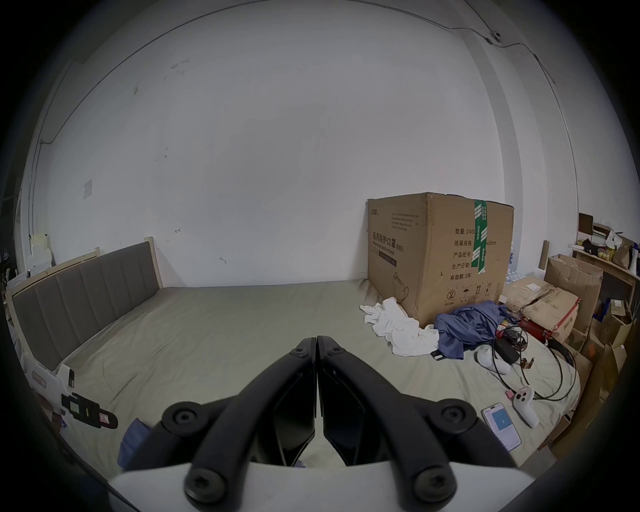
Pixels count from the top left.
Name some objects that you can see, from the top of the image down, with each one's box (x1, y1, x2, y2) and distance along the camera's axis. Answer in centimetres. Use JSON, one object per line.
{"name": "large brown cardboard box", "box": [368, 192, 514, 327], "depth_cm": 54.5}
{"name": "white cloth", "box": [360, 297, 439, 356], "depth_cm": 63.9}
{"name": "dark blue cloth", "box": [434, 301, 512, 359], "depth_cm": 48.1}

